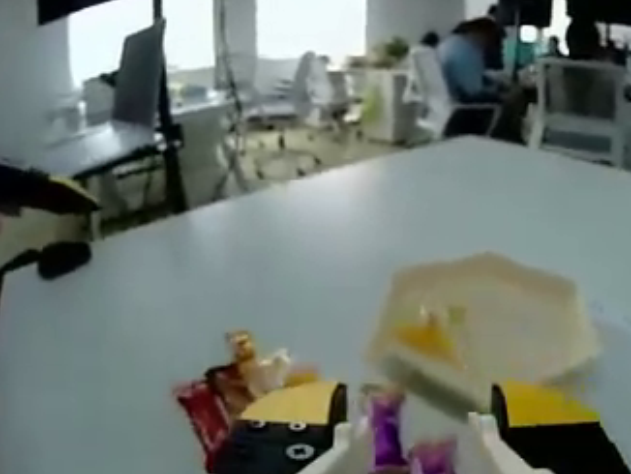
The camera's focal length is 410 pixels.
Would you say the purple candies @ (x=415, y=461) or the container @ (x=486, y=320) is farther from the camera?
the container
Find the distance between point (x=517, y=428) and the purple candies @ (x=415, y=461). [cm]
19.6 centimetres
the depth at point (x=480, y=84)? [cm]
219.4 centimetres
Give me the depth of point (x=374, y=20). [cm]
532.0 centimetres
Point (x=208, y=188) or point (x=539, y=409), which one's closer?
point (x=539, y=409)
